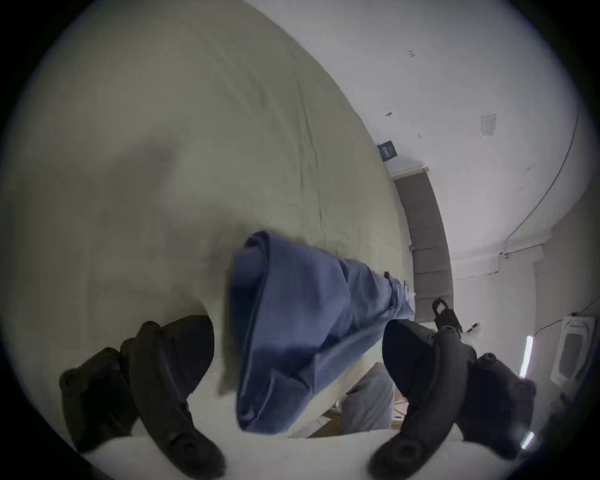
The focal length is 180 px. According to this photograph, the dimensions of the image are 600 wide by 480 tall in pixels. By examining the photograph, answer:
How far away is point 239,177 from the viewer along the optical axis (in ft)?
0.44

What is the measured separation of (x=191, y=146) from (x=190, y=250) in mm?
76

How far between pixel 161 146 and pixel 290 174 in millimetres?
133

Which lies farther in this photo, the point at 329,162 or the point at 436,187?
the point at 436,187

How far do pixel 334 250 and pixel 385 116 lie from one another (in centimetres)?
111.4

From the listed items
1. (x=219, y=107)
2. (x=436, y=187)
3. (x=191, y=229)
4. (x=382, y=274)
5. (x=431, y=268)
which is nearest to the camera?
(x=191, y=229)

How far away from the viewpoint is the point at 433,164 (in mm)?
1135

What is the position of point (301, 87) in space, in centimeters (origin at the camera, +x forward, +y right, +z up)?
(27.1, 0.1, 30.9)

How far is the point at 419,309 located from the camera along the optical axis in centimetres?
91.2

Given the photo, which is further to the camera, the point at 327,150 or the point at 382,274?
the point at 382,274

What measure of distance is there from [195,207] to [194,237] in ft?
0.07

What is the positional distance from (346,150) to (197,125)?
1.168ft

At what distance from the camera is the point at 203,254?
0.10m

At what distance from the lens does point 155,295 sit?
0.244 ft

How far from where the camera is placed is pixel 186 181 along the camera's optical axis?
9.8 cm

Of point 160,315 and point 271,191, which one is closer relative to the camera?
point 160,315

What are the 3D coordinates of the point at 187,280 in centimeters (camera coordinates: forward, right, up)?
(9.2, -6.8, -2.4)

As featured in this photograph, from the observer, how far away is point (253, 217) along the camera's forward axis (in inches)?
5.51

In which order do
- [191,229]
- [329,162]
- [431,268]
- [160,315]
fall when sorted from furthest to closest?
[431,268]
[329,162]
[191,229]
[160,315]

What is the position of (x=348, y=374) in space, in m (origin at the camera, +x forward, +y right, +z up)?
(0.268, 0.093, -0.255)

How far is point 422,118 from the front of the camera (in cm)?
78.7

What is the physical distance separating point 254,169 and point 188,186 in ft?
0.21

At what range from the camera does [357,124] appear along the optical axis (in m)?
0.67
